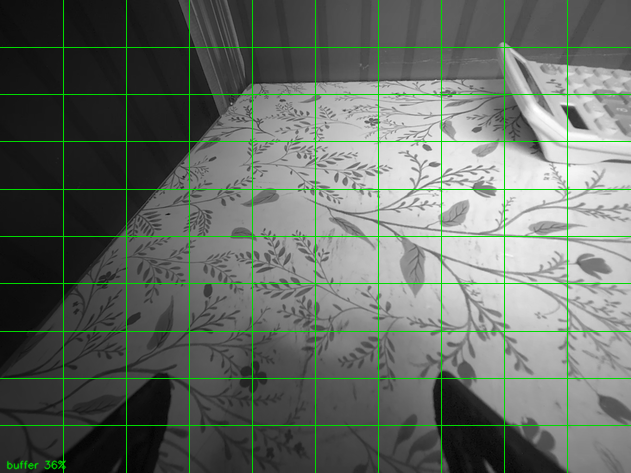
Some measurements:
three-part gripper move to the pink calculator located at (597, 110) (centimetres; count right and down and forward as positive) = 22.3, -7.7, 15.1
